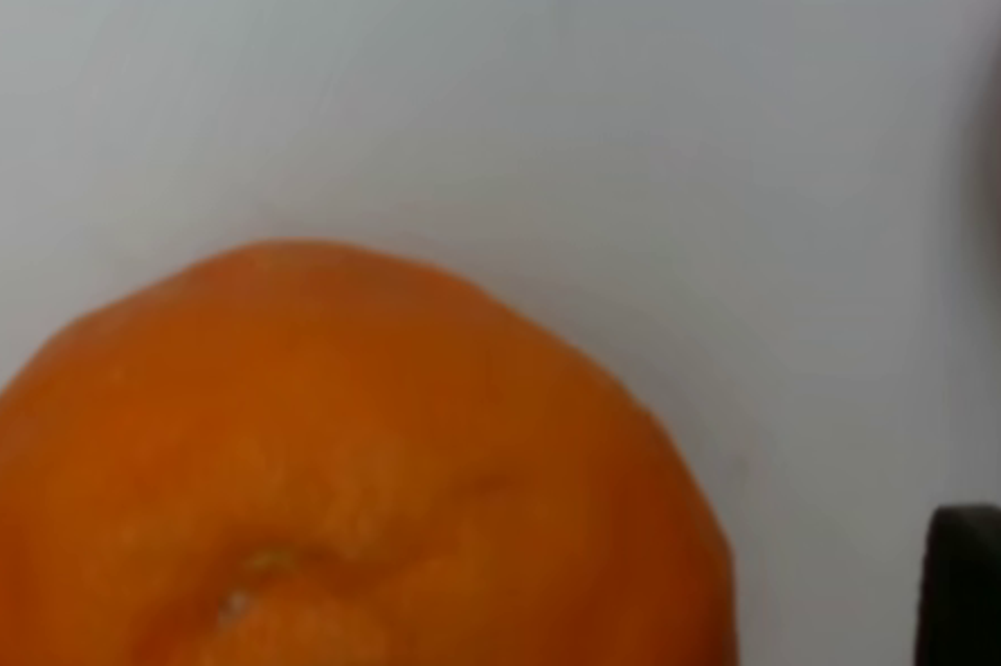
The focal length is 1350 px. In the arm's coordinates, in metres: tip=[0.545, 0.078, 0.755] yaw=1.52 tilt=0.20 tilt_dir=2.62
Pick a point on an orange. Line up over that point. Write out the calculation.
Orange: at (320, 509)
Where the gripper would land: (412, 593)
Gap right in the picture ≈ -0.009 m
Gap up in the picture ≈ 0.017 m
Picture right, in the arm's axes = (cos(yaw), sin(yaw)) = (cos(1.52), sin(1.52)) = (0.051, 0.999)
Picture up, in the arm's axes = (-sin(yaw), cos(yaw)) = (-0.999, 0.051)
Move = gap right * picture right + gap up * picture up = -0.009 * (0.051, 0.999) + 0.017 * (-0.999, 0.051) = (-0.017, -0.008) m
Target = tip + move = (0.545, 0.078) + (-0.017, -0.008) = (0.528, 0.070) m
Length of the move = sqrt((-0.017)^2 + (-0.008)^2) = 0.019 m
Lined up before moving (within 0.02 m)? 0.019 < 0.02, so yes
